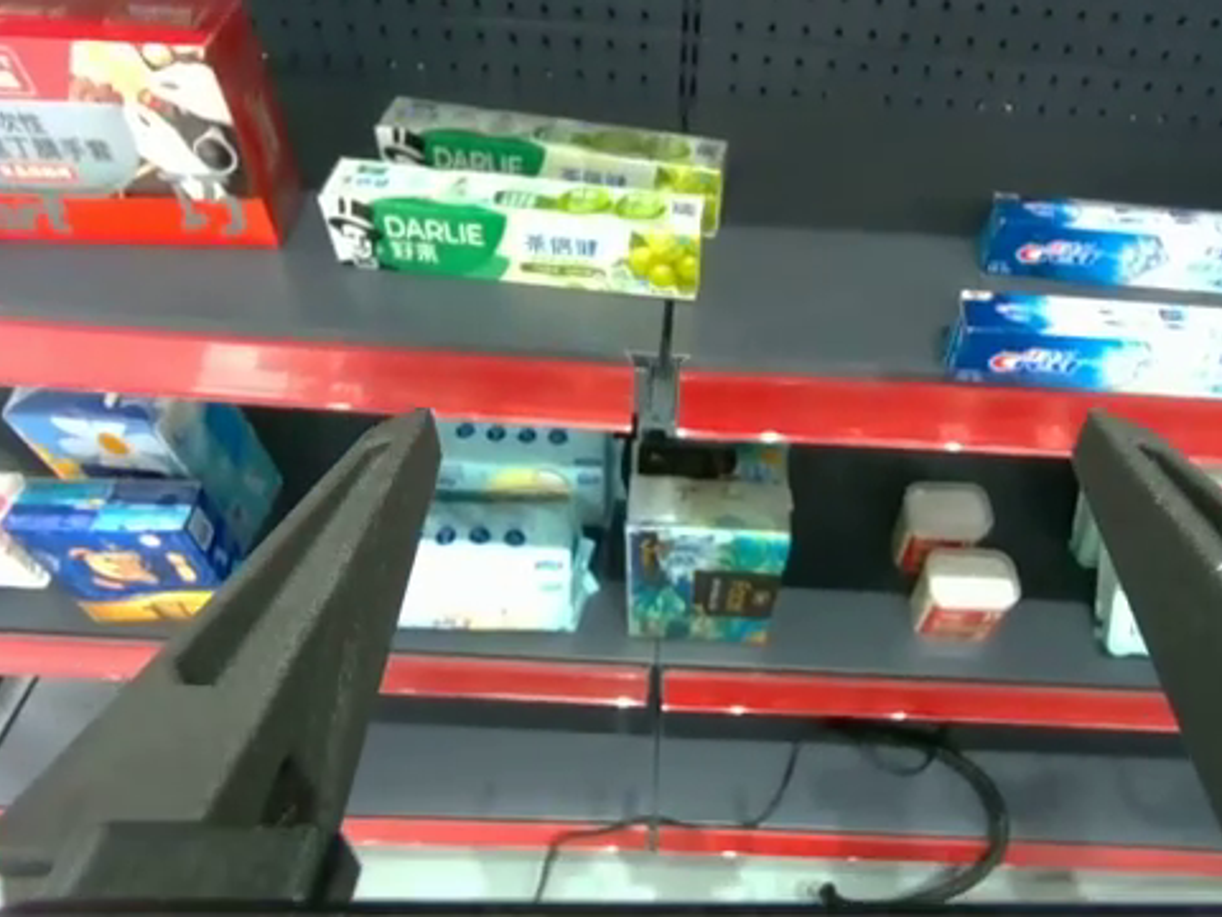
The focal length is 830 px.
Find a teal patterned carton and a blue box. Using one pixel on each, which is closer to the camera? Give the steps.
Teal patterned carton: pixel (709, 513), depth ≈ 66.3 cm
Blue box: pixel (1070, 240), depth ≈ 52.3 cm
Comparison: 52.3 < 66.3
Closer to the camera: blue box
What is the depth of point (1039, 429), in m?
0.49
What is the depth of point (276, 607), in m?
0.09
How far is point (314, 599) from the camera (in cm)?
9.2
